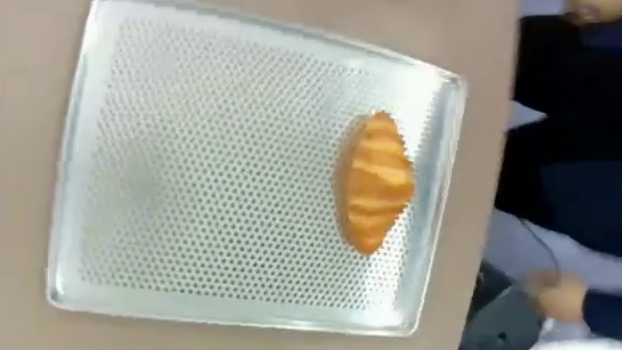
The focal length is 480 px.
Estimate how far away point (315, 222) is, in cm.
50.0
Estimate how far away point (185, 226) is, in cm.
45.7
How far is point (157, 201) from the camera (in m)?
0.444
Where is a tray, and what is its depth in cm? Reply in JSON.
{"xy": [185, 172], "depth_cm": 44.8}
